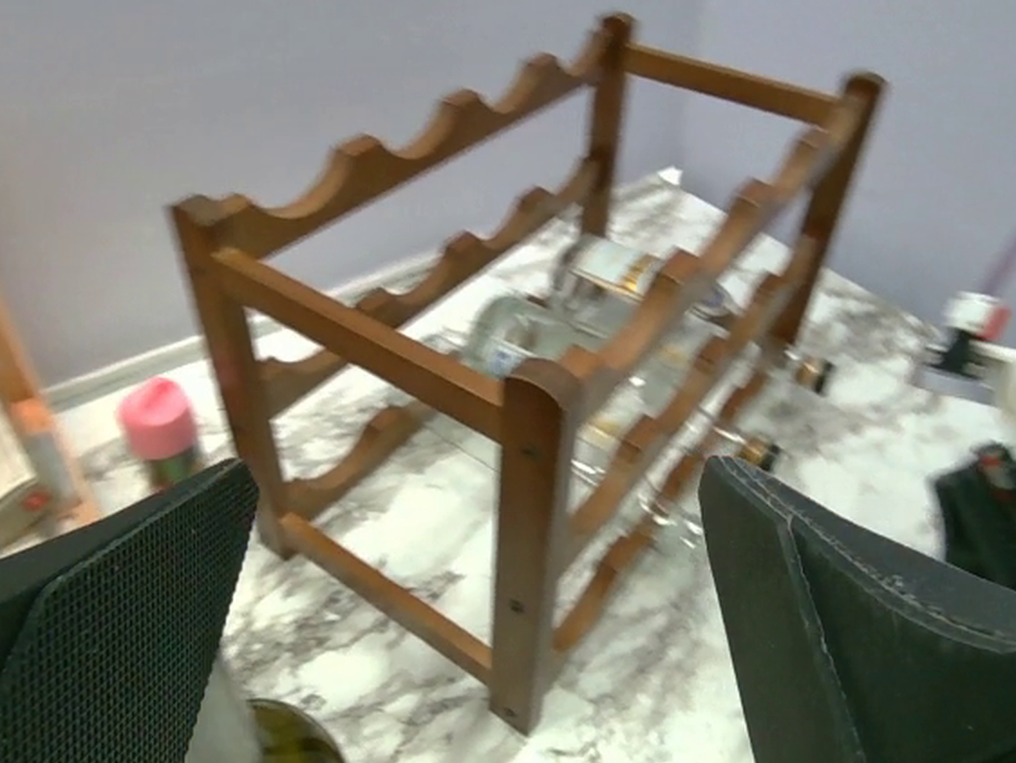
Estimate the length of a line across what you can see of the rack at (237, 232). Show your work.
True size ≈ 48.1 cm
Edge pixels: (295, 552), (638, 43)
Size in the image = √((638 - 295)² + (552 - 43)²) = 614 px
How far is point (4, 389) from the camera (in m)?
0.61
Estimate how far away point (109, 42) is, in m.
0.55
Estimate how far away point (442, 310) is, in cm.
77.2
